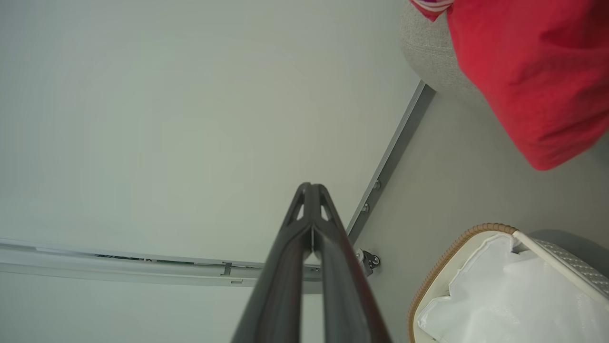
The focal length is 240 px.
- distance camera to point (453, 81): 25 centimetres
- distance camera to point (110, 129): 56 centimetres
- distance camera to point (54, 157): 56 centimetres
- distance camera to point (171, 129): 59 centimetres
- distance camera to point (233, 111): 59 centimetres
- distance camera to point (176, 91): 55 centimetres
